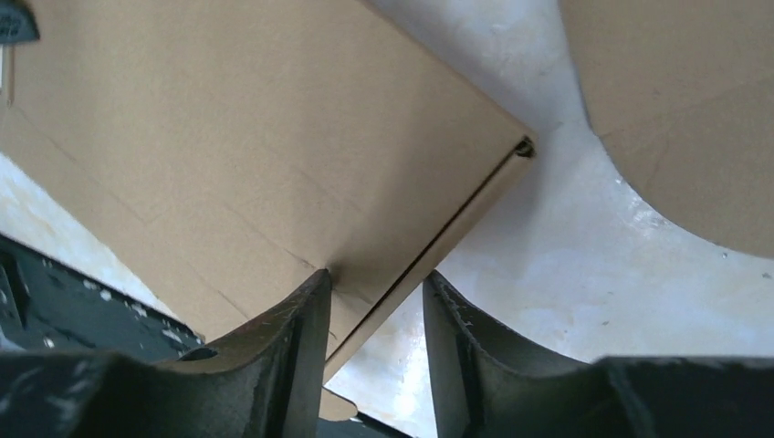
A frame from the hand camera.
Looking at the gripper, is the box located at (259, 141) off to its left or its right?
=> Should be left.
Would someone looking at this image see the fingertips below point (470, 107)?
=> Yes.
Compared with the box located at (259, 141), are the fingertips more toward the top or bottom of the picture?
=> The fingertips are closer to the bottom edge than the box located at (259, 141).
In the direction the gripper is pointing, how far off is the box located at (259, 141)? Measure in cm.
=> 3.1 centimeters forward.
